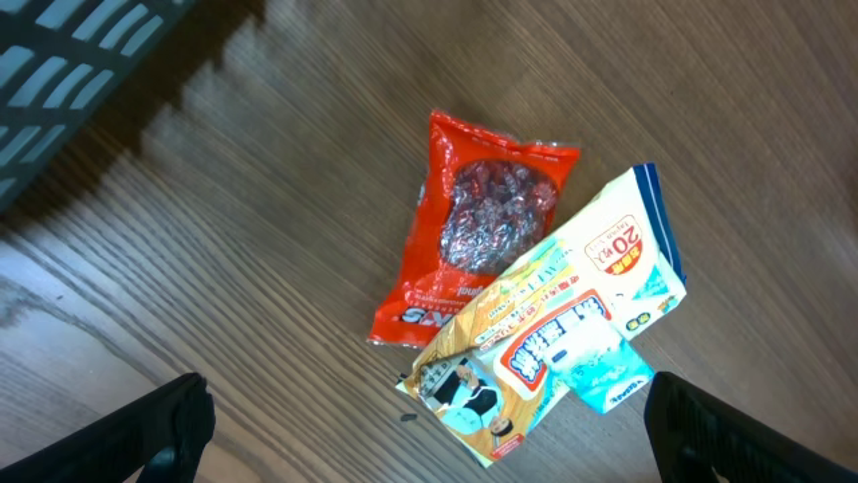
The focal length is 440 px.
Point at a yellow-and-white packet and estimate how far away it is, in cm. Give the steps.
Position in the image: (557, 329)
Endpoints: (451, 431), (675, 243)
Apparent size = √((675 − 451)² + (431 − 243)²) = 292 px
Actual size ≈ 20.3 cm
Distance from the camera = focal length × actual size ÷ apparent size = 440 × 20.3 ÷ 292 = 30.6 cm
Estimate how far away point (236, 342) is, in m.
0.299
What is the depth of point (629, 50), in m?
0.312
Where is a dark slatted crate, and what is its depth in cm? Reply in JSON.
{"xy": [62, 67], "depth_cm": 17.4}
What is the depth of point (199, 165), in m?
0.274
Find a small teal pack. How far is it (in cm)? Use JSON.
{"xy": [611, 376], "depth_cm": 30.2}
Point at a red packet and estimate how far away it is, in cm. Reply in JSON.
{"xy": [483, 222], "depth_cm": 27.6}
